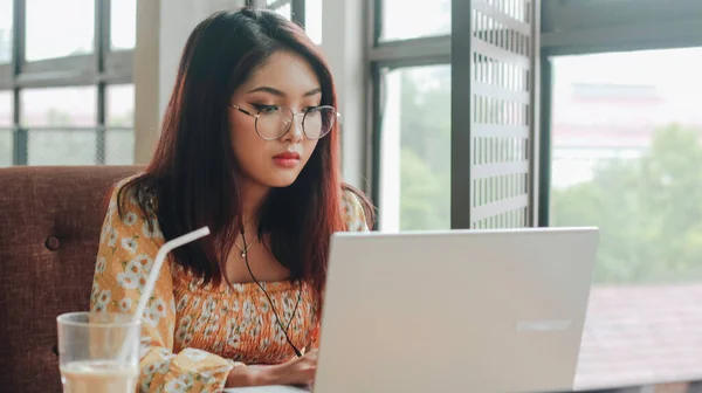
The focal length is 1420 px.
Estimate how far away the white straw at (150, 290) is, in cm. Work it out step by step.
Opposite edges: (207, 225), (118, 358)
Real size ≈ 17.0 cm
Apparent size = √((207 - 118)² + (358 - 225)²) = 160 px
Depth = focal length × real size / apparent size = 1420 × 17.0 / 160 = 150.9 cm
